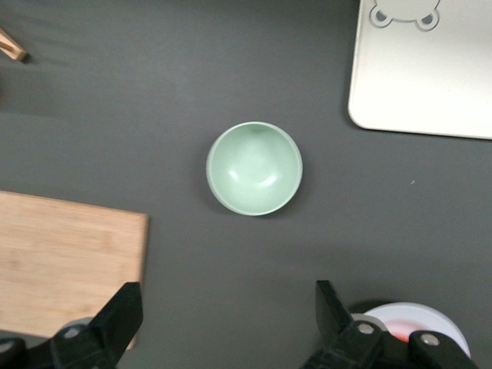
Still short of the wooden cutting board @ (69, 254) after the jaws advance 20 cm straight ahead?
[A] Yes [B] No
[A]

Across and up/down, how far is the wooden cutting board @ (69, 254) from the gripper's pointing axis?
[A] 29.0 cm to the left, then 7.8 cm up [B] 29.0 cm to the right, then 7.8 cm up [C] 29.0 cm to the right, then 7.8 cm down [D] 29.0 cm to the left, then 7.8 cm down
[D]

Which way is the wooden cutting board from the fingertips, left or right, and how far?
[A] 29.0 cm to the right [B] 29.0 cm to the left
[B]

